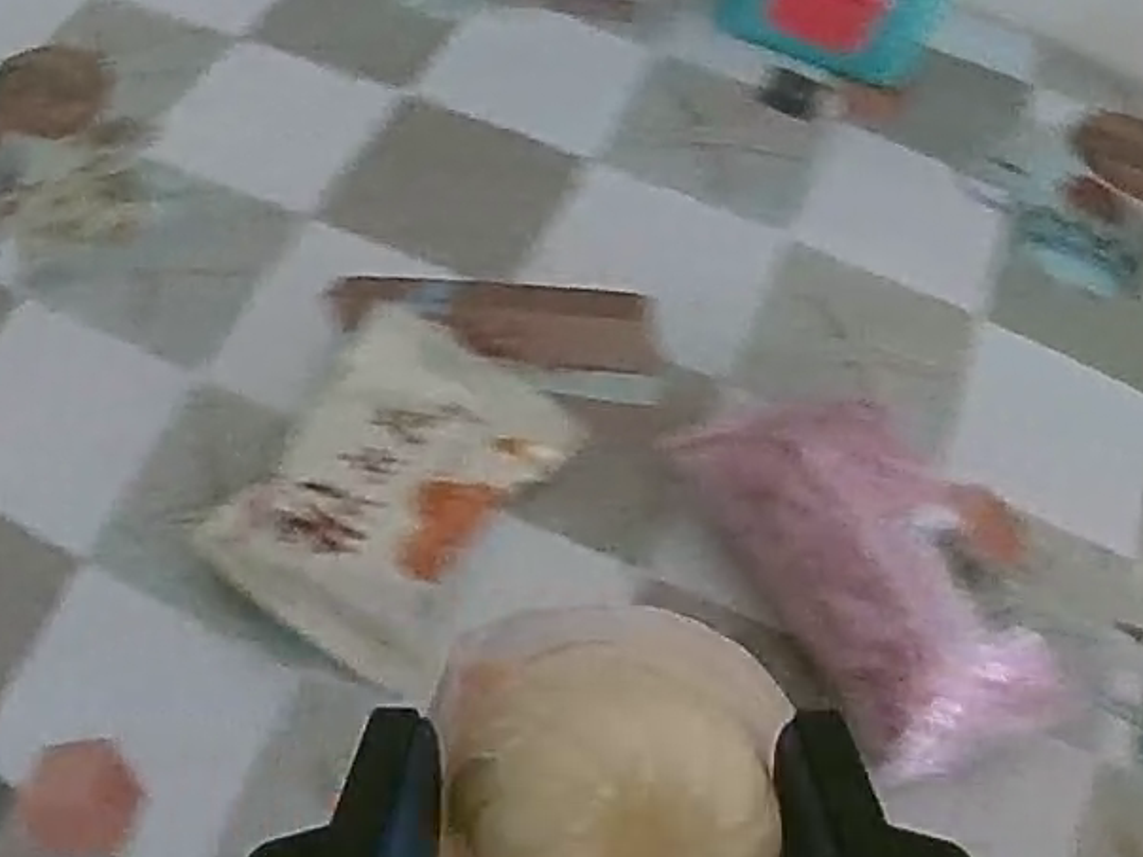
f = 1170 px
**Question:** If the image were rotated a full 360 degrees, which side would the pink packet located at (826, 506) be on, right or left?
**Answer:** right

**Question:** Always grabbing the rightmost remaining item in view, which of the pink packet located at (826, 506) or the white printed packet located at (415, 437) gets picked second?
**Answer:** the white printed packet

